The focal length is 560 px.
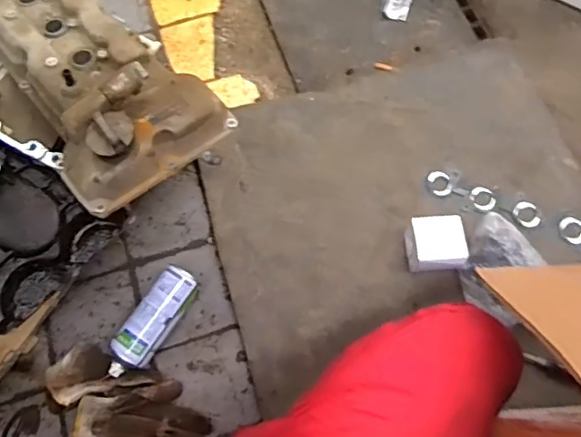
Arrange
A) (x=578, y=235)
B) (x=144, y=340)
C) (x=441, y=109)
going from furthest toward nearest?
1. (x=441, y=109)
2. (x=578, y=235)
3. (x=144, y=340)

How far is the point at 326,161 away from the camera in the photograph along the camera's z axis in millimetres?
982

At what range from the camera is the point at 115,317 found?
0.926 metres

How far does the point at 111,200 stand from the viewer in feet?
2.231

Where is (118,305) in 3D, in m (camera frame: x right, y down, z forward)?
(-0.287, 0.145, 0.932)

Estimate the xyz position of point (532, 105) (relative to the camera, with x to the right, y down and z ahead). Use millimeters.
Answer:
(441, -207, 1029)

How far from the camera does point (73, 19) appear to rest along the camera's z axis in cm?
77.5

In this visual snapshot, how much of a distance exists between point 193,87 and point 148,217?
0.361 metres

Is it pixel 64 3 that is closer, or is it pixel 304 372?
pixel 64 3

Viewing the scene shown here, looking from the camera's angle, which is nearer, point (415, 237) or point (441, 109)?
point (415, 237)

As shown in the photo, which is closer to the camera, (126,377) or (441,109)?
(126,377)

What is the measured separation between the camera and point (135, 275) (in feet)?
3.112

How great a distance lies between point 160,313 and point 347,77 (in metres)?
0.570

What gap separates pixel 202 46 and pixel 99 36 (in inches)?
14.81

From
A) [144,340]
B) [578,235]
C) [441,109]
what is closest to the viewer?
[144,340]

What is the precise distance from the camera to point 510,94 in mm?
1038

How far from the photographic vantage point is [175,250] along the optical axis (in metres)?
0.961

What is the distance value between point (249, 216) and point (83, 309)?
320 mm

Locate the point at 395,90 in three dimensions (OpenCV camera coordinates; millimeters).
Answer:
(200, -243, 1063)

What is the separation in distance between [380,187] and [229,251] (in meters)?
0.286

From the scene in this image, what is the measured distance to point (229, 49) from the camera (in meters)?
1.125

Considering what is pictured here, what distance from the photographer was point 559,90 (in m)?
1.033

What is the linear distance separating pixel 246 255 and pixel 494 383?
453 millimetres
